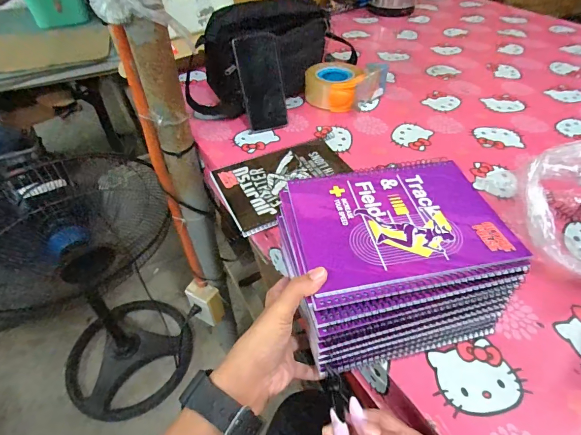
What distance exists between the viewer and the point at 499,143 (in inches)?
24.78

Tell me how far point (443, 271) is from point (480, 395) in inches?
5.49

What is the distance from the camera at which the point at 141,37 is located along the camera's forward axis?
1.634 feet

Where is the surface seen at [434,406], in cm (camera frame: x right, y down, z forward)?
(13.7, 18.1, 33.7)

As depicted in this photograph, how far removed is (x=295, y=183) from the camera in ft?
1.287

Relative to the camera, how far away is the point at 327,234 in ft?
1.123

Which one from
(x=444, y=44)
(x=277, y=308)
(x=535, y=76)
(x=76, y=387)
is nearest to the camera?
(x=277, y=308)

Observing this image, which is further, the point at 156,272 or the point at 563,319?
the point at 156,272

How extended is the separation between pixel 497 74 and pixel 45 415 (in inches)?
63.38

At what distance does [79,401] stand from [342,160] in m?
1.164

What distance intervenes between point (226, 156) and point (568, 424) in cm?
56.1

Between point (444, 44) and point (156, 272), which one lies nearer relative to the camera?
point (444, 44)

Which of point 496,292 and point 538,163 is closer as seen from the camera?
point 496,292

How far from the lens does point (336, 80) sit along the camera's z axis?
73.8 centimetres

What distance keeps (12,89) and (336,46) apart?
45.10 inches

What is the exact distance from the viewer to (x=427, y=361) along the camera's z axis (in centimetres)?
36.5

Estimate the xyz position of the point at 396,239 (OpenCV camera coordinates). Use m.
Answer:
(0.100, 0.021, 0.332)

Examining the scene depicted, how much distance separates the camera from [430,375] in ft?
1.169

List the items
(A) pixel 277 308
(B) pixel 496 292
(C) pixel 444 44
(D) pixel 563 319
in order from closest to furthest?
(A) pixel 277 308 → (B) pixel 496 292 → (D) pixel 563 319 → (C) pixel 444 44

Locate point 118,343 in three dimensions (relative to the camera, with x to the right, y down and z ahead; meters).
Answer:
(-0.574, 0.421, 1.179)

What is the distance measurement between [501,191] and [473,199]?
219mm

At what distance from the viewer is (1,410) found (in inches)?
43.35

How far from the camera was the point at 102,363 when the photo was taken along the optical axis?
117.5cm
